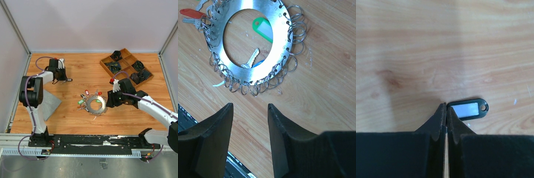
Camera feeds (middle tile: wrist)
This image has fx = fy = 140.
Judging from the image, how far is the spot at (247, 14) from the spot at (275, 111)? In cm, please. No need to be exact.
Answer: 16 cm
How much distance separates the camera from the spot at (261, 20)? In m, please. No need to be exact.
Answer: 0.20 m
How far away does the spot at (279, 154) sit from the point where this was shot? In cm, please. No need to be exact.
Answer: 8 cm
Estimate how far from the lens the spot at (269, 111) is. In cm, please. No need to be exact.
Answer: 13 cm
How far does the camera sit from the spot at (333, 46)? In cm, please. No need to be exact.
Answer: 19 cm
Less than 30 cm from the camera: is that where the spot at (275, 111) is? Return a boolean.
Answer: True
